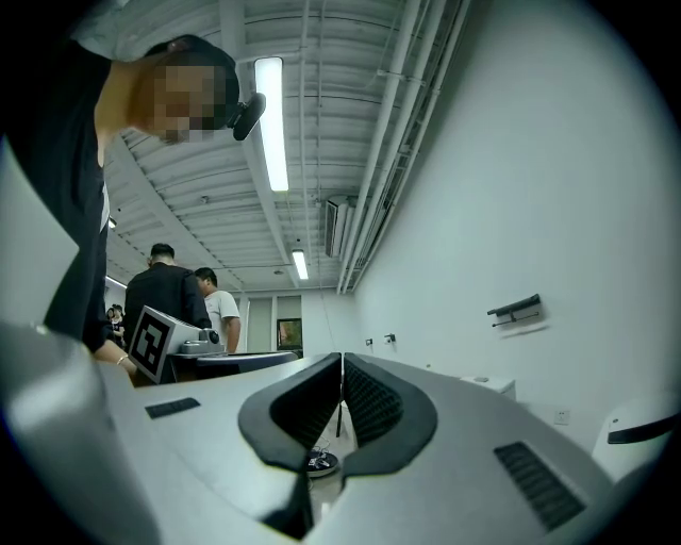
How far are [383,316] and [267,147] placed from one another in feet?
8.761

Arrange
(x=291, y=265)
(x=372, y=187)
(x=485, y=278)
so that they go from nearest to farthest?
(x=485, y=278), (x=372, y=187), (x=291, y=265)

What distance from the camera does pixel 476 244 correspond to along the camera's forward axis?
0.870 meters

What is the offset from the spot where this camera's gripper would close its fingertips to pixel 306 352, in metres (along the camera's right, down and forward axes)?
(-0.915, 1.982, 3.686)

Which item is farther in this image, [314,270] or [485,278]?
[314,270]

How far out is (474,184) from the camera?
0.807 m

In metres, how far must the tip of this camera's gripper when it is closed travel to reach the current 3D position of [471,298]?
1.212

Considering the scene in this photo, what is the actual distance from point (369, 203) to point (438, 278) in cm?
127.9

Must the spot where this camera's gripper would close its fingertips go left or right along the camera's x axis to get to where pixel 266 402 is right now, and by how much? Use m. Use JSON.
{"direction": "left", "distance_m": 0.022}

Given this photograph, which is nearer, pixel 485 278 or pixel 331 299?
pixel 485 278

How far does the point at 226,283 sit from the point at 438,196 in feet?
16.124

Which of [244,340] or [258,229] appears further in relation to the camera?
[244,340]

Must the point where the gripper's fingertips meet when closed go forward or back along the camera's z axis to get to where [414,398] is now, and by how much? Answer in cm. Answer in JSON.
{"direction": "back", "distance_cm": 5.5}

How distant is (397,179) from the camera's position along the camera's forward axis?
5.489ft

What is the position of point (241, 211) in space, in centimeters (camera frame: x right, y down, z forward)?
(-149.9, -90.5, 204.0)

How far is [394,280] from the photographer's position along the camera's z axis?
7.089ft

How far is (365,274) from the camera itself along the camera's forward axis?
11.623ft

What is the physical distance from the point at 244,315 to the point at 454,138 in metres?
5.278

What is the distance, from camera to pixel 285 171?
135.1cm

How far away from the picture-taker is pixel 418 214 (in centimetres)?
149.9

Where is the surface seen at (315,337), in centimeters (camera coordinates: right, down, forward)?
(-72.0, 168.9, 397.1)

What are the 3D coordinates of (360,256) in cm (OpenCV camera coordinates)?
(33.2, -33.2, 312.4)

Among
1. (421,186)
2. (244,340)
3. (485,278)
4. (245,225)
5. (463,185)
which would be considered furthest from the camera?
(244,340)

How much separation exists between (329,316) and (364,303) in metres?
1.111

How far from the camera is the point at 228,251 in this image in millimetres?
2822

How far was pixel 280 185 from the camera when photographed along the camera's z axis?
58.06 inches

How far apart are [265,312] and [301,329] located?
113.4 cm
